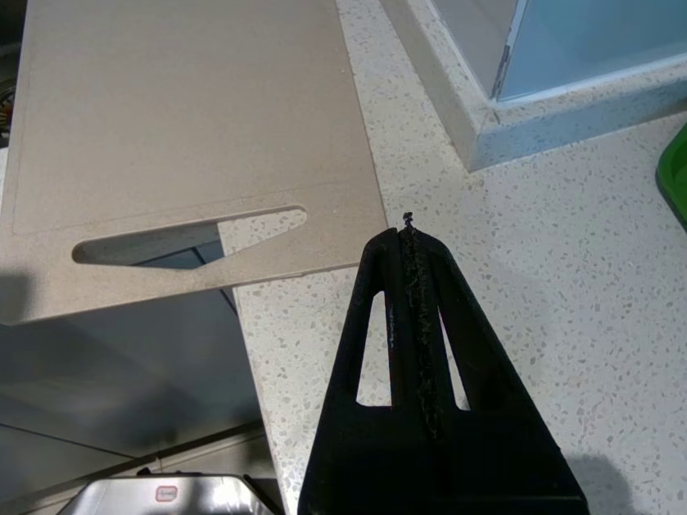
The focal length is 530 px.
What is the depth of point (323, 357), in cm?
30.0
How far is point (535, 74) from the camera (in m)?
0.30
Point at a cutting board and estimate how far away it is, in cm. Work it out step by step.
Location: (186, 127)
Opposite edges: (10, 149), (354, 90)
Size in the image = sqrt((354 - 10)^2 + (149 - 90)^2) = 349 px
Actual size: about 24.5 cm
Distance = focal length * actual size / size in the image = 530 * 24.5 / 349 = 37.2 cm
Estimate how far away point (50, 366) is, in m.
0.48
